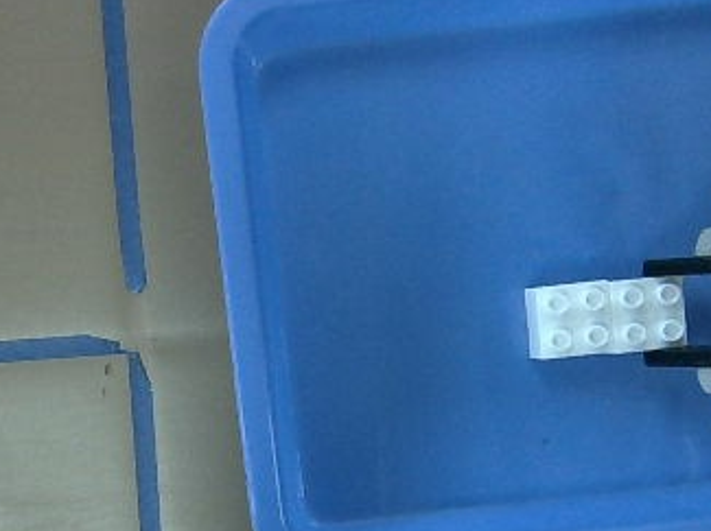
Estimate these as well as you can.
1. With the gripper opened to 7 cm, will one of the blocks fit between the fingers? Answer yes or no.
yes
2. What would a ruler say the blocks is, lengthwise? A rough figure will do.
7 cm
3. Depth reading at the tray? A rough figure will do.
46 cm
